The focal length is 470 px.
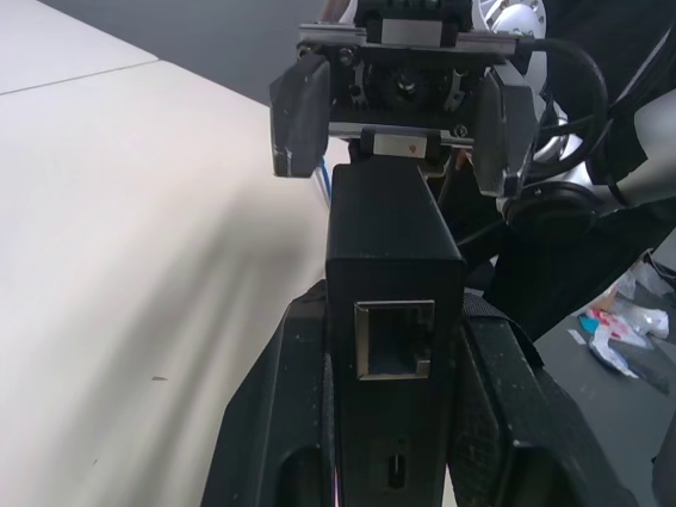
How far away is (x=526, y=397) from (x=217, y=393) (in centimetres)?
19.9

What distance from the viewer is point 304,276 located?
35.2 cm

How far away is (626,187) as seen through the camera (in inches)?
12.47

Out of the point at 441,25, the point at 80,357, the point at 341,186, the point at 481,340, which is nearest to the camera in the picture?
the point at 481,340

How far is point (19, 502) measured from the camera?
0.162m

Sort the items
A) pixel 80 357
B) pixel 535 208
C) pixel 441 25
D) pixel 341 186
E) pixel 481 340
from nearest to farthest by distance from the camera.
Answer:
pixel 481 340, pixel 341 186, pixel 441 25, pixel 80 357, pixel 535 208

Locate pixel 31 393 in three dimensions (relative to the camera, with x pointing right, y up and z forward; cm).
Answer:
(-12.9, -5.9, 19.6)

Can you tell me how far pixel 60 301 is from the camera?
0.788 feet

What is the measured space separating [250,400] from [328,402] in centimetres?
1.1

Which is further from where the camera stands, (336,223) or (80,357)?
(80,357)

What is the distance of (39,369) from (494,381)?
0.695ft

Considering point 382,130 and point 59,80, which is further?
point 59,80

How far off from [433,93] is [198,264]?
8.12 inches

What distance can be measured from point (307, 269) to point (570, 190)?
0.198m

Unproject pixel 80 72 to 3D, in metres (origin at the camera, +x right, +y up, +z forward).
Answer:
(-0.268, 0.189, 0.487)

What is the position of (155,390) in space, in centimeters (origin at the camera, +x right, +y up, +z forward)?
(-8.6, -6.5, 22.0)

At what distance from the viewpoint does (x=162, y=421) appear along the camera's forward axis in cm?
20.9

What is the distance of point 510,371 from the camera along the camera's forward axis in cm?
6.5

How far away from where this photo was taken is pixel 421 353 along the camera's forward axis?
72 millimetres

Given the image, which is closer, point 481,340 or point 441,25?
point 481,340

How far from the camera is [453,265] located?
6.9cm

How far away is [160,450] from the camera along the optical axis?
0.198 m

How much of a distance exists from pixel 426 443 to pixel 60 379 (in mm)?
189
